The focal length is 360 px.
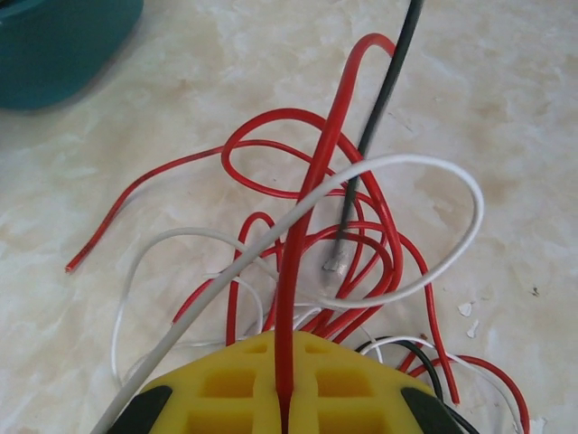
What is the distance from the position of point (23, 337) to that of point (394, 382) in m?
0.17

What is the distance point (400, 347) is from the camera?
17.0 cm

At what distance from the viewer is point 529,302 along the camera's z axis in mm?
187

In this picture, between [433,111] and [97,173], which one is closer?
[97,173]

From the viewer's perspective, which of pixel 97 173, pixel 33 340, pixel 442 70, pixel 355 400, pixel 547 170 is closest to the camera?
pixel 355 400

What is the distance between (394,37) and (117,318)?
11.02 inches

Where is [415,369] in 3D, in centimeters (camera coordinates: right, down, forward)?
(6.2, 7.0, 16.5)

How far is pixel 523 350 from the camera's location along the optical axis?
175 millimetres

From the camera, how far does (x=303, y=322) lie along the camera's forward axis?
17.4 centimetres

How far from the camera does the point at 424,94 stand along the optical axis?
0.836 feet

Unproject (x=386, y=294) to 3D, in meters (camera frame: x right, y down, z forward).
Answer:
(0.050, 0.036, 0.171)

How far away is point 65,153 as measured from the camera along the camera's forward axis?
8.00 inches

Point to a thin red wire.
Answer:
[287, 316]

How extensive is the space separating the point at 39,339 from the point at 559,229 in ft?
0.93

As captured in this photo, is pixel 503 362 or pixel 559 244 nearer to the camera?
pixel 503 362

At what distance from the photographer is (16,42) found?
167 millimetres

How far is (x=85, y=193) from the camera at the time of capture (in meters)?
0.19

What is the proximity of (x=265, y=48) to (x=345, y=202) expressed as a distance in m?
0.14
